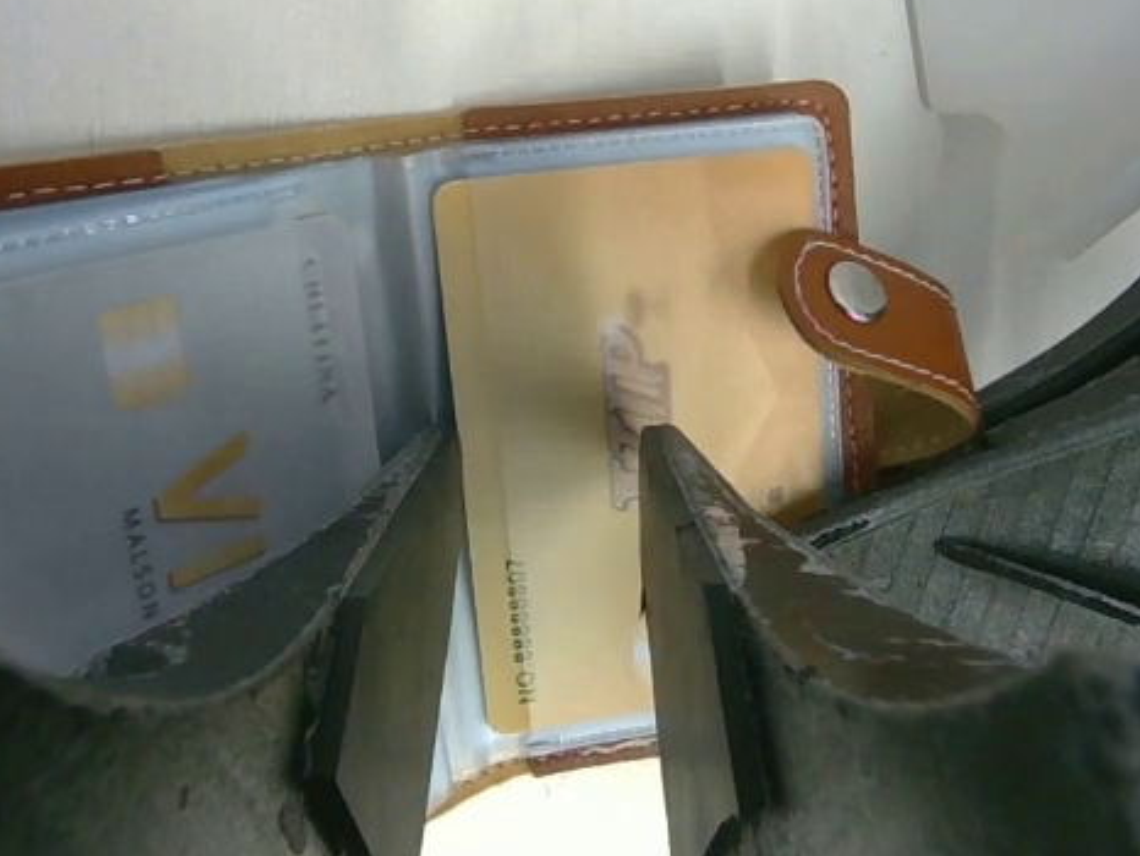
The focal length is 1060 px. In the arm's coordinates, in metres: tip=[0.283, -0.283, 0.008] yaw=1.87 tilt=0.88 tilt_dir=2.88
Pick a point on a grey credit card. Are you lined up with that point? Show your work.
Grey credit card: pixel (116, 404)
Going straight down, the gripper lands at: (541, 448)
Gap right in the picture ≈ -0.056 m
Gap up in the picture ≈ 0.013 m
Picture right, in the arm's axes = (cos(yaw), sin(yaw)) = (cos(1.87), sin(1.87)) = (-0.295, 0.956)
Picture up, in the arm's axes = (-sin(yaw), cos(yaw)) = (-0.956, -0.295)
Move = gap right · picture right + gap up · picture up = -0.056 · (-0.295, 0.956) + 0.013 · (-0.956, -0.295) = (0.004, -0.057) m
Target = tip + move = (0.283, -0.283) + (0.004, -0.057) = (0.287, -0.340) m
Length of the move = √(0.004² + (-0.057)²) = 0.057 m
Lined up (within 0.02 m)? 0.057 ≥ 0.02, so no
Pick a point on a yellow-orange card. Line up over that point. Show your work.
Yellow-orange card: pixel (612, 314)
Going straight down, the gripper lands at: (541, 448)
Gap right in the picture ≈ 0.006 m
Gap up in the picture ≈ 0.019 m
Picture right, in the arm's axes = (cos(yaw), sin(yaw)) = (cos(1.87), sin(1.87)) = (-0.295, 0.956)
Picture up, in the arm's axes = (-sin(yaw), cos(yaw)) = (-0.956, -0.295)
Move = gap right · picture right + gap up · picture up = 0.006 · (-0.295, 0.956) + 0.019 · (-0.956, -0.295) = (-0.020, 0.000) m
Target = tip + move = (0.283, -0.283) + (-0.020, 0.000) = (0.263, -0.283) m
Length of the move = √((-0.020)² + 0.000²) = 0.02000 m
Lined up already (within 0.02 m)? 0.02000 ≥ 0.02, so no
